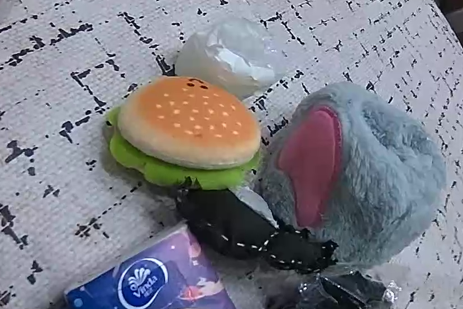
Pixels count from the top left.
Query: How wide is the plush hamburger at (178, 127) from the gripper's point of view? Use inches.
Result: 2.3
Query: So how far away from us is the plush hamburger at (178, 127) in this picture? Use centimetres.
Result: 15.3
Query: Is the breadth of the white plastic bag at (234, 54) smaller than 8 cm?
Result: Yes
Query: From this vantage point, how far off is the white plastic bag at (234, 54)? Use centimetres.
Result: 16.9
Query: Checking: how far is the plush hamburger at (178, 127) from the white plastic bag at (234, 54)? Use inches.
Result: 1.8
